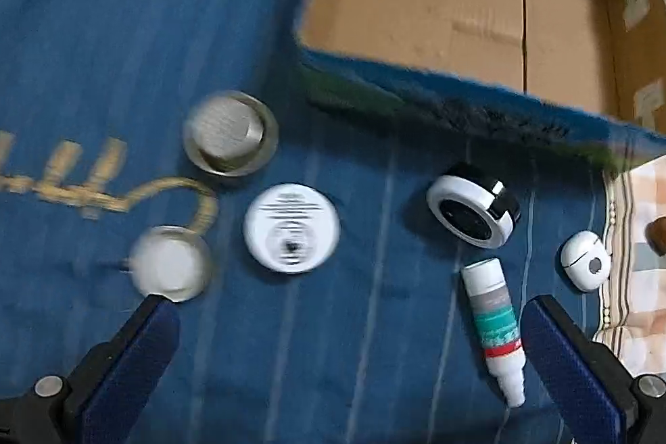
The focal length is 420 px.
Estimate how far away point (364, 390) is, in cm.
29.7
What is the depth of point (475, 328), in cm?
31.3
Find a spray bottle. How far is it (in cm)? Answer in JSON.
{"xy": [495, 322], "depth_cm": 29.8}
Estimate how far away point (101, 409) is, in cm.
6.6
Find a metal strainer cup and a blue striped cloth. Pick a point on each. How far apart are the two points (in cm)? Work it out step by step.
Metal strainer cup: at (230, 132), depth ≈ 30.2 cm
Blue striped cloth: at (88, 40), depth ≈ 35.2 cm
Gap in the image plane ≈ 20.9 cm
Depth gap = 35.2 − 30.2 = 5.0 cm
Distance = √(gap in the image plane² + depth gap²) = √(20.9² + 5.0²) = 21.5 cm
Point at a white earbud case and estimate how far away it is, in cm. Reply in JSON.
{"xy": [585, 261], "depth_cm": 32.2}
